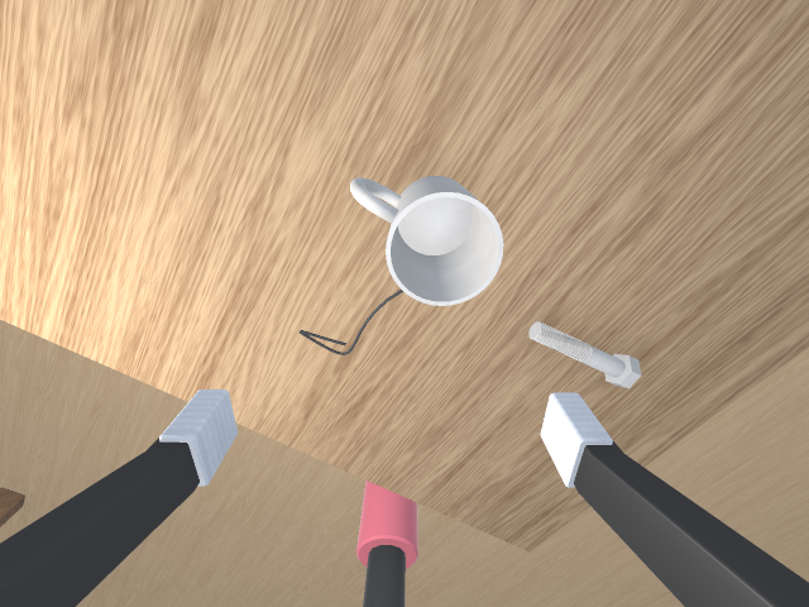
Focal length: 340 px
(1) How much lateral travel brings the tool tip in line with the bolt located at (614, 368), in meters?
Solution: It's 0.218 meters to the right.
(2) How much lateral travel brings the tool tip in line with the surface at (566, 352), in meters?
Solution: It's 0.168 meters to the right.
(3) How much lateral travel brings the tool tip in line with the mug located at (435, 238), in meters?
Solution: It's 0.035 meters to the right.
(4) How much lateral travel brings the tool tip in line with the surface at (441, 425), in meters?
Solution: It's 0.052 meters to the right.
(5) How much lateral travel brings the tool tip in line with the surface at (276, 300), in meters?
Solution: It's 0.123 meters to the left.
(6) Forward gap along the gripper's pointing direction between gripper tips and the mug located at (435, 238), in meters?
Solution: It's 0.237 meters.
